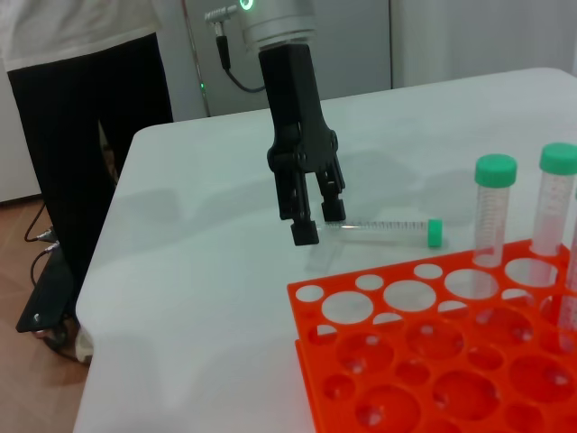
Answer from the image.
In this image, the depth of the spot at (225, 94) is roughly 2.007 meters.
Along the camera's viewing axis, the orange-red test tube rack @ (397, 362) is 0.275 meters out.
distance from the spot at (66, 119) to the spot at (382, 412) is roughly 1.124 meters
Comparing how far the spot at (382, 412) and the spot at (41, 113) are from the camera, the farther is the spot at (41, 113).
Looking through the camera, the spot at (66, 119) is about 1.198 meters away.
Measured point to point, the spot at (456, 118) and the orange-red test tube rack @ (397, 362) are 0.484 meters apart.
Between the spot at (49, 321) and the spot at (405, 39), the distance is 1.376 meters.
